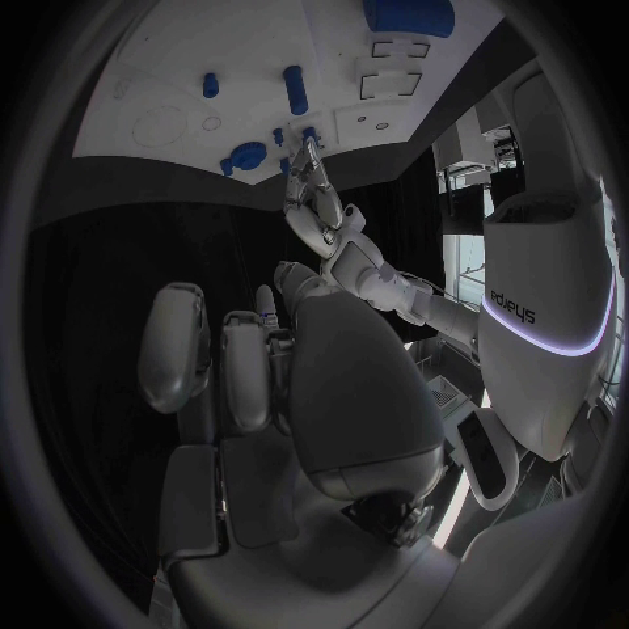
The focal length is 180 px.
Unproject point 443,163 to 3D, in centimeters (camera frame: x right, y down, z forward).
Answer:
(107.9, -97.5, 97.7)

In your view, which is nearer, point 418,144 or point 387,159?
point 418,144

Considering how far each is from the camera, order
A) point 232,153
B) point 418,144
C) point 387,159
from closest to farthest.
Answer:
point 232,153, point 418,144, point 387,159

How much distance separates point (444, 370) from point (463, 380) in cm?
36.0

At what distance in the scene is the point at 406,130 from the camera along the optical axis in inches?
9.24

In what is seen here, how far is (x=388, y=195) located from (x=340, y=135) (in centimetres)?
128.7

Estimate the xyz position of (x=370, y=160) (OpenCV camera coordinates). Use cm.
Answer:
(16.7, -34.1, 40.2)

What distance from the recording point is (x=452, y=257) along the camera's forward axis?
7.514 ft

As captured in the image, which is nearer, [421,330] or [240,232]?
[240,232]

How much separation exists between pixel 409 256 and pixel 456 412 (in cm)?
217.1

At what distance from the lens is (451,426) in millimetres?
1864

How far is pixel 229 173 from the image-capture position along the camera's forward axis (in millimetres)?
246

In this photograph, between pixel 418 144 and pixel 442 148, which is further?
pixel 442 148

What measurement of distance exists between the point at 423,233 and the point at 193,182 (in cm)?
158.4

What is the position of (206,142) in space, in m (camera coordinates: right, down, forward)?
(-0.141, -0.186, 0.170)

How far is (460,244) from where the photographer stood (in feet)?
7.228

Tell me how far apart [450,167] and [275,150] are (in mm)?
1501

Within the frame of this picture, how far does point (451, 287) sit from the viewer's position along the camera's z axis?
2.403 m

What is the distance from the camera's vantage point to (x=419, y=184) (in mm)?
1160

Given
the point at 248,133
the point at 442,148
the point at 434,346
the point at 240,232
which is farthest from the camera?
the point at 434,346

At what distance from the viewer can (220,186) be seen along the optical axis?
33.8 cm

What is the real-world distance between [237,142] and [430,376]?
3.180m

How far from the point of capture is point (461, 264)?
2.254m
